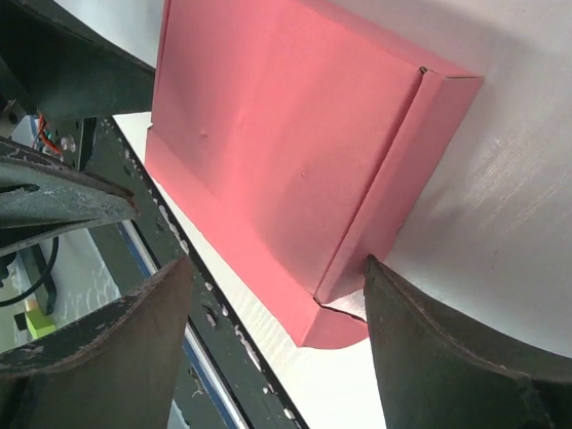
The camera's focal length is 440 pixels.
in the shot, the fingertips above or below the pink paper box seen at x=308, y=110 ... below
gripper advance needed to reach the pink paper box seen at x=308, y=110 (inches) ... 1.1
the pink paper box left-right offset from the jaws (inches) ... right 0.4
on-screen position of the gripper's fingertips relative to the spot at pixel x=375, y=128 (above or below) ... below
